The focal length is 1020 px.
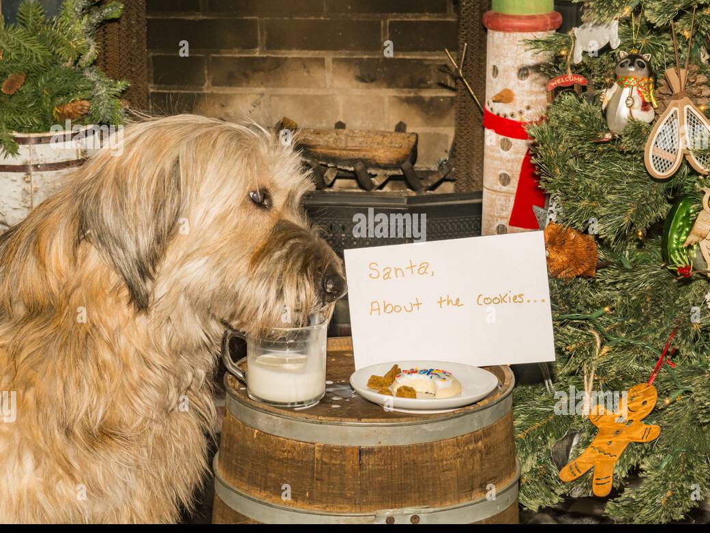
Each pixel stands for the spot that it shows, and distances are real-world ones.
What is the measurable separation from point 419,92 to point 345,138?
53 centimetres

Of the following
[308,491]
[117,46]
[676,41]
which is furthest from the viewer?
[117,46]

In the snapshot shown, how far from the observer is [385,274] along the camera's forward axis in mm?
2413

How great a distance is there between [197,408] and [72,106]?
7.22 ft

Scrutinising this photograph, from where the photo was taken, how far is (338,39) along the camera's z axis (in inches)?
221

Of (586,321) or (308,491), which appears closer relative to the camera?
(308,491)

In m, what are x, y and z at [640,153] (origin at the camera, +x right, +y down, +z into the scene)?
(0.78, -0.31, 2.76)

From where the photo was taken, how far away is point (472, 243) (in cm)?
242

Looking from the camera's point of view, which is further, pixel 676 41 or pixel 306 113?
pixel 306 113

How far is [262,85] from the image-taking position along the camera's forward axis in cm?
569

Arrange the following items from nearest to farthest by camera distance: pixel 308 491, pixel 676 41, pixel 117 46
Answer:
pixel 308 491 < pixel 676 41 < pixel 117 46

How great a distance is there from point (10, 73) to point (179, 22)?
1536mm

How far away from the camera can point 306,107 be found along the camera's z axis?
18.8 feet

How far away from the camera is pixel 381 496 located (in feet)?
6.79

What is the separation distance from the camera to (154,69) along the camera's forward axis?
5.72 m

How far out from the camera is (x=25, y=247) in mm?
2262

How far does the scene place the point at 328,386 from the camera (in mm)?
2363

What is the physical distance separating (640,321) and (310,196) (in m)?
2.28

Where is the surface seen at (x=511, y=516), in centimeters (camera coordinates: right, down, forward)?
(35, 55, 224)

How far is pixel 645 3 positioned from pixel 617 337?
3.08 ft

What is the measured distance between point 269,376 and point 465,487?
1.55 ft

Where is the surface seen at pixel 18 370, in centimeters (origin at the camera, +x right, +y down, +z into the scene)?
(-71, 22, 218)

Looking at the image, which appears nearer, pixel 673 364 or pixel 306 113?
pixel 673 364
